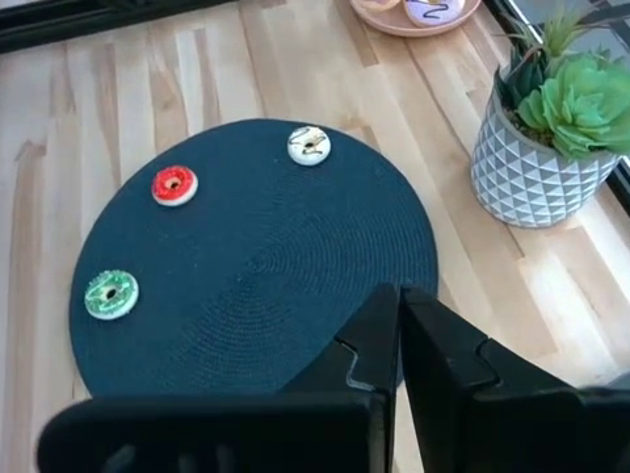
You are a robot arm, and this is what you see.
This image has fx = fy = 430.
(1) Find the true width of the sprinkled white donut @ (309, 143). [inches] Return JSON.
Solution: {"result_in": 2}
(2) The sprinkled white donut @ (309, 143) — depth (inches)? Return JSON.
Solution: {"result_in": 19}
